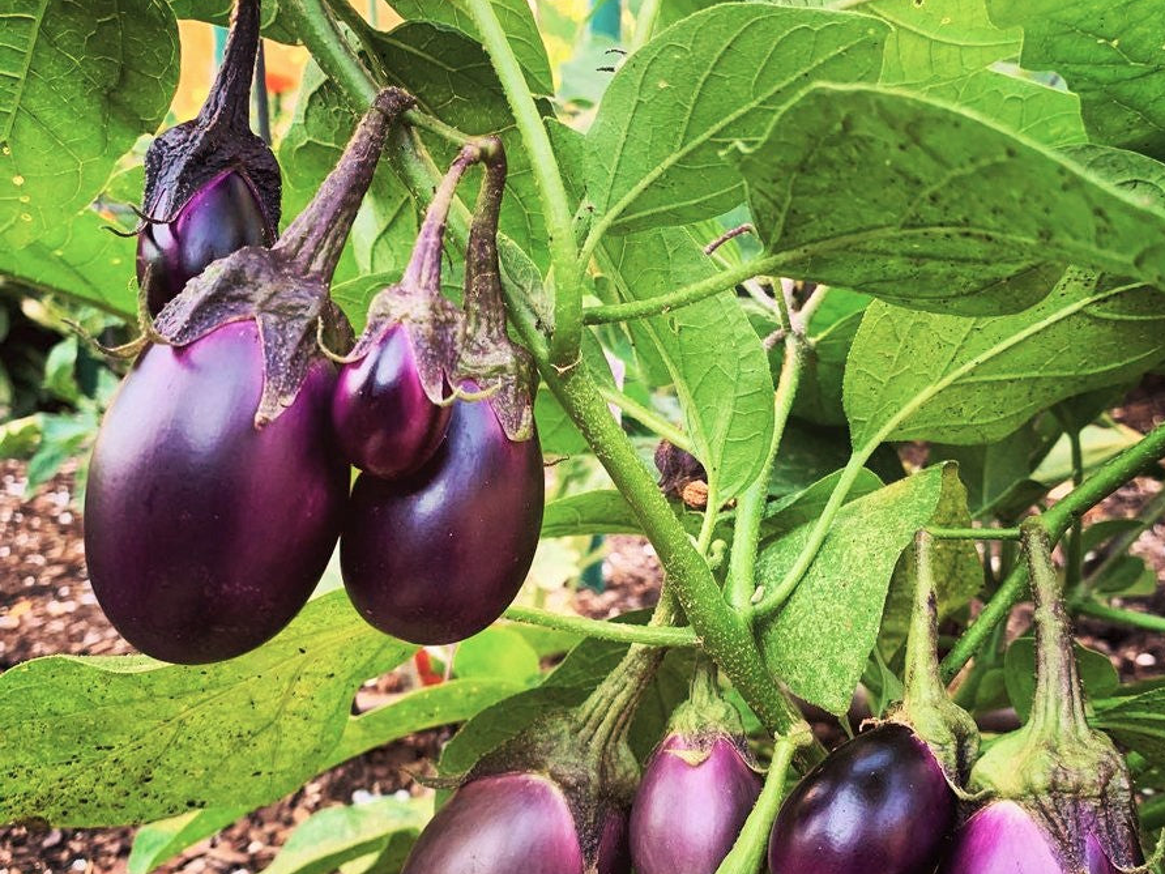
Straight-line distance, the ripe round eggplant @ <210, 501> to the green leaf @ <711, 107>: 0.158 m.
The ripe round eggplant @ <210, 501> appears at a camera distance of 0.388 m.
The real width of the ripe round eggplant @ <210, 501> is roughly 0.055 m.
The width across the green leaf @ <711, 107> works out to 0.045 m.
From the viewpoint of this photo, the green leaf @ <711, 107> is 0.447 m away.
